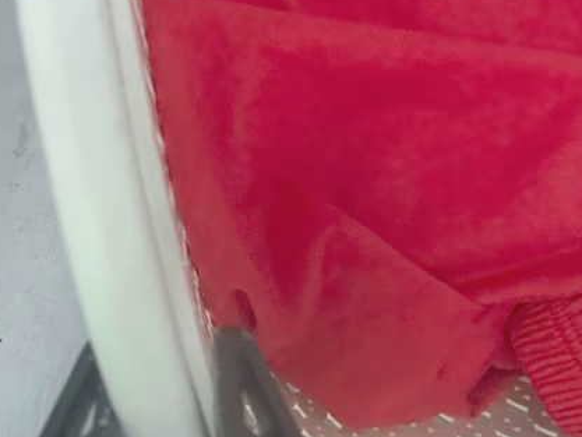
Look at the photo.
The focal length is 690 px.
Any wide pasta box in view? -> No.
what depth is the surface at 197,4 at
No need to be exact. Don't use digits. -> Two hundred fifteen millimetres.
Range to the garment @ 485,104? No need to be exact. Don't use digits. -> Two hundred fifteen millimetres.
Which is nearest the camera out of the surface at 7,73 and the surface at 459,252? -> The surface at 459,252.
